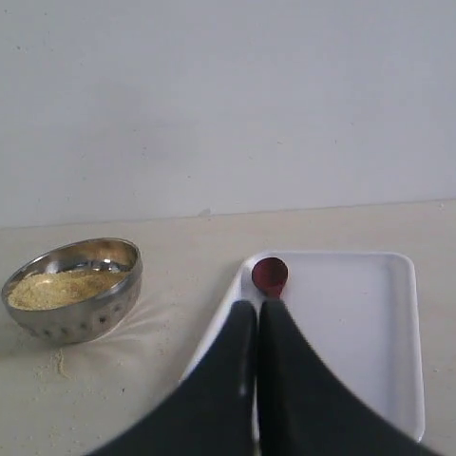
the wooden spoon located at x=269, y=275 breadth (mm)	44
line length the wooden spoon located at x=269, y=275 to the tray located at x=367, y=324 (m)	0.127
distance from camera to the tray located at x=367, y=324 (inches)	17.8
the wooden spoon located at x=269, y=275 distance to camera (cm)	53.1
